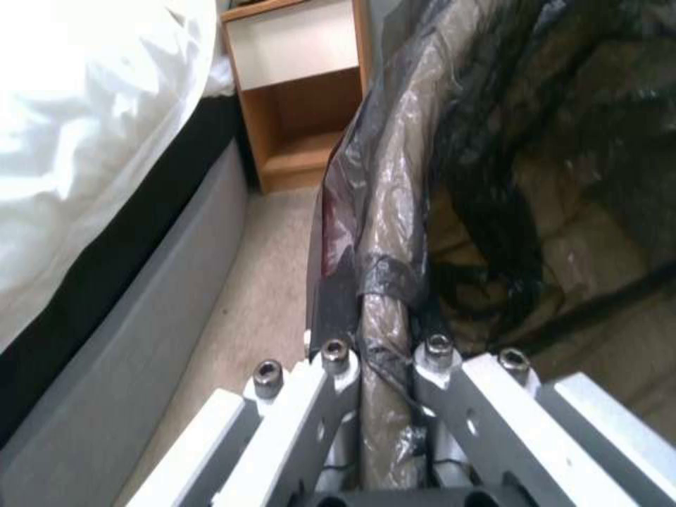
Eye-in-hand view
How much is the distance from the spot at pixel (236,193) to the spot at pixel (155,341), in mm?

451 mm

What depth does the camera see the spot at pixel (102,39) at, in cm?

53 cm

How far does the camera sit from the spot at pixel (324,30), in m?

0.96 m

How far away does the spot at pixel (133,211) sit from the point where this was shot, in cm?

61 cm

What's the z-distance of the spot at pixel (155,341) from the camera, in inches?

25 in

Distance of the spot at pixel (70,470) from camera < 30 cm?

No

